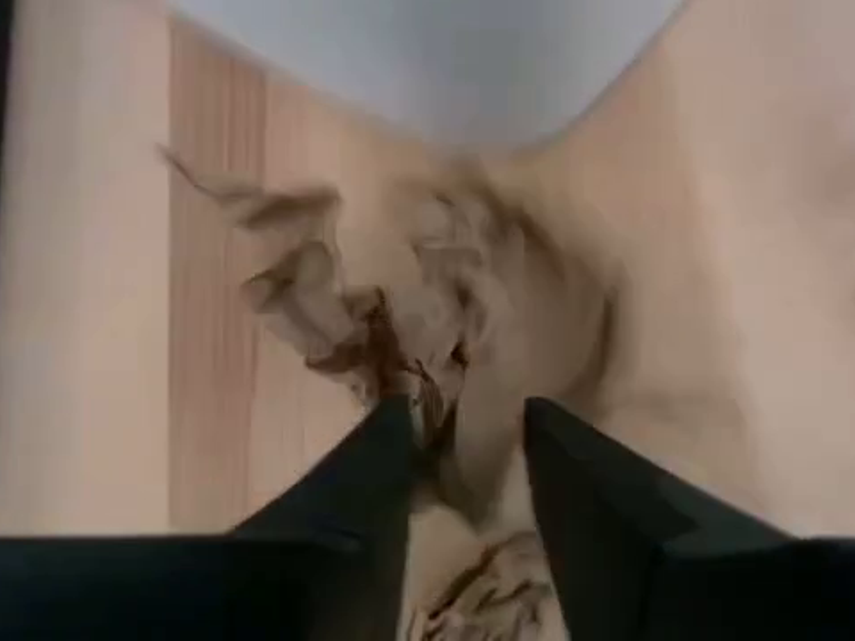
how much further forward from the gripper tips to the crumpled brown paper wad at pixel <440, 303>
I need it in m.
Roughly 0.023 metres ahead of the tips.
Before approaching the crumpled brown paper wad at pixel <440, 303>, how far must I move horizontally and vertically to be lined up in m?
Jog 0.007 metres to the left and 0.017 metres up.
